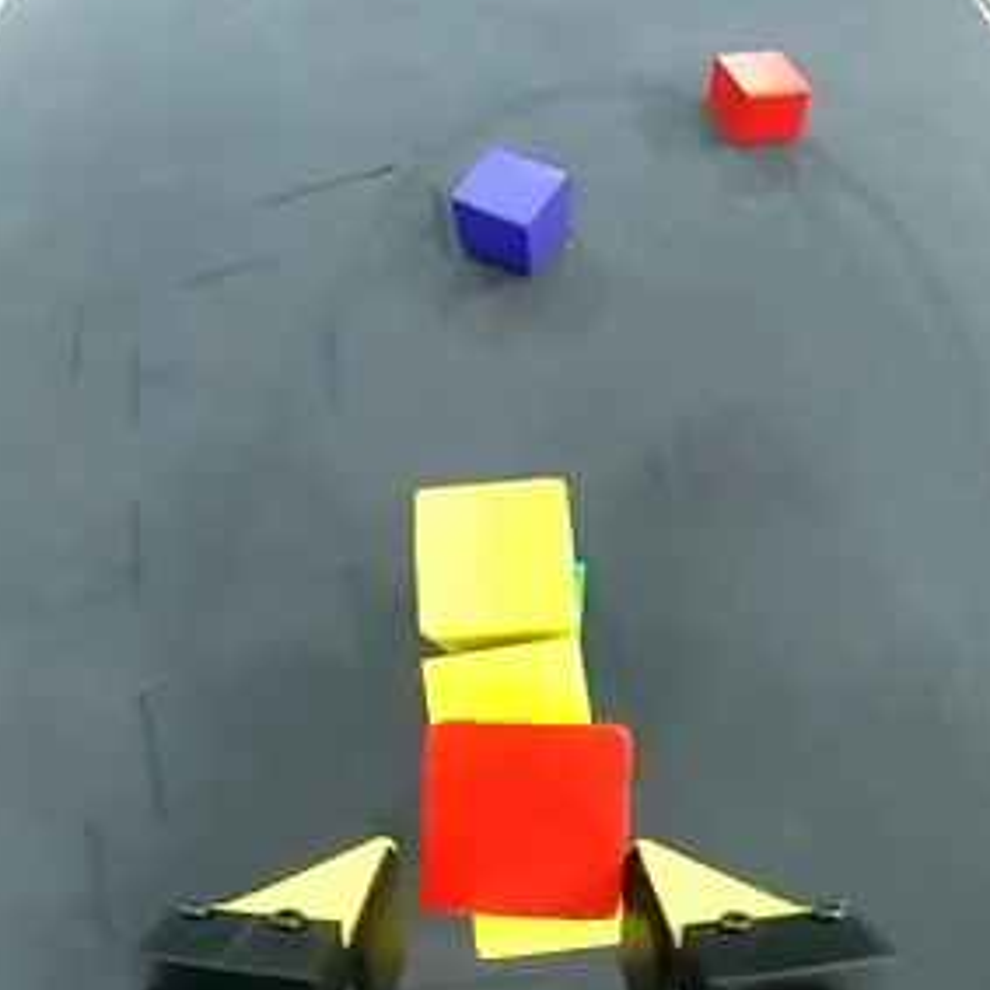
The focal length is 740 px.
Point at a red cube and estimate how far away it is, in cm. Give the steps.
Location: (533, 820)
Opposite edges: (425, 822), (631, 822)
Size in the image = 631 - 425 = 206 px
Actual size ≈ 3.1 cm
Distance from the camera = focal length × actual size / size in the image = 740 × 3.1 / 206 = 11.1 cm
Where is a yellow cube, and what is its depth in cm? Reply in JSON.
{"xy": [512, 683], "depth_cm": 13.7}
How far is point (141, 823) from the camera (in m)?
0.223
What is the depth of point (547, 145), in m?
0.266
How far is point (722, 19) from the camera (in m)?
0.279
